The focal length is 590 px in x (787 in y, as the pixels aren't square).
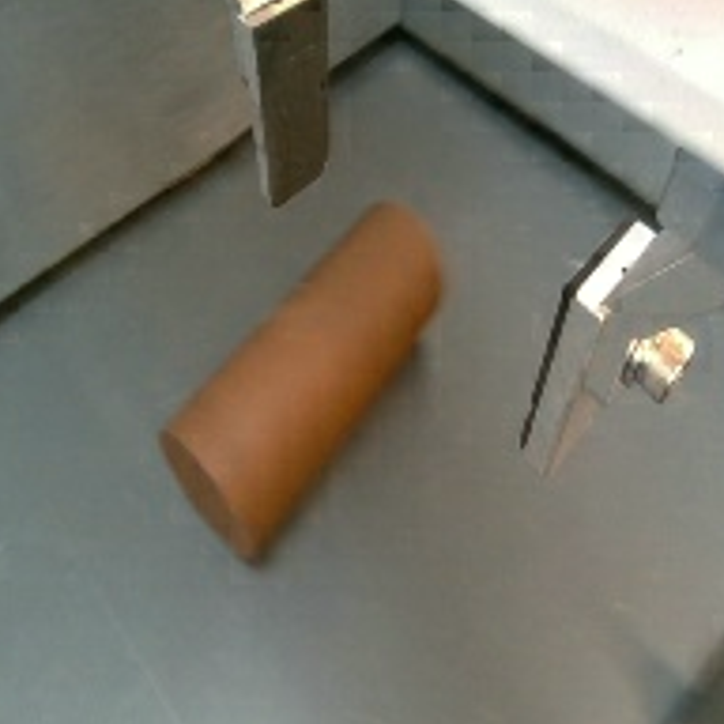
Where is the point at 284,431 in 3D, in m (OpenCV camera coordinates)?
(-0.023, 0.016, 0.174)

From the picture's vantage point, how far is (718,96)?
65 millimetres

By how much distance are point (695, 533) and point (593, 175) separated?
14.4 cm

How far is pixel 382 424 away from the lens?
0.716 ft

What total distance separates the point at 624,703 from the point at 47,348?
226 millimetres

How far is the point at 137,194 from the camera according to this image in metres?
0.262

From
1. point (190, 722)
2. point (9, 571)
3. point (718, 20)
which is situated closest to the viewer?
point (718, 20)

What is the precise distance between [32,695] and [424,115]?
25.6 cm

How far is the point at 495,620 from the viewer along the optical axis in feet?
0.600

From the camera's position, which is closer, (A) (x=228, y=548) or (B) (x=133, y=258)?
(A) (x=228, y=548)

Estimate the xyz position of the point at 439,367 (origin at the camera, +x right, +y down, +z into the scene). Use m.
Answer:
(0.030, 0.002, 0.231)

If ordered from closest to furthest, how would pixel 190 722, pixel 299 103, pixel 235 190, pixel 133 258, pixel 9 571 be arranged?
pixel 299 103 < pixel 190 722 < pixel 9 571 < pixel 133 258 < pixel 235 190

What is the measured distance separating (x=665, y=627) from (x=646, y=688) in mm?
17

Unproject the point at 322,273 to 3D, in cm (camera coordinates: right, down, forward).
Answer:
(-1.3, -2.2, 20.0)

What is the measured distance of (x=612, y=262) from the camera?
0.105 m

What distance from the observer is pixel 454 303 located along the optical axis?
0.811ft

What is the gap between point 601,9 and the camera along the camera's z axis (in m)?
0.073

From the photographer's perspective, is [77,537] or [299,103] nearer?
[299,103]

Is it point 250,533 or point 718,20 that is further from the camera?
point 250,533

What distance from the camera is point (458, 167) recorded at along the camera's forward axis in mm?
290

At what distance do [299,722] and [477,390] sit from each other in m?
0.111

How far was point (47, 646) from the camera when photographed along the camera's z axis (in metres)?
0.177

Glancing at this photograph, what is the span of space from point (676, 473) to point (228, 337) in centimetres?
17.3
